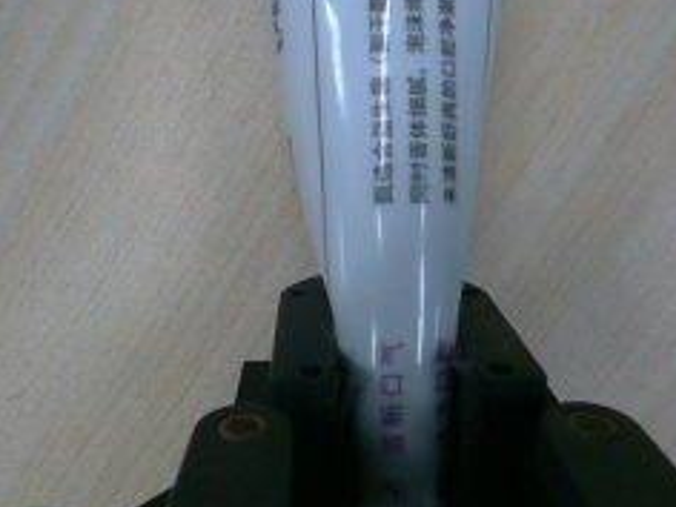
The tube at (388,156) and the spot at (144,127) are 51mm apart.
The depth of the tube at (388,156) is 76mm.
The estimated depth of the spot at (144,127) from the camera is 108mm.
From the spot at (330,133) to the spot at (170,213) it is 43mm.
In the real scene, the spot at (313,127) and the spot at (405,456) are separated by 43mm, point to point.
The z-distance from the camera to the spot at (330,133) is 78mm.
In this image, the depth of the spot at (93,290) is roughly 111mm.
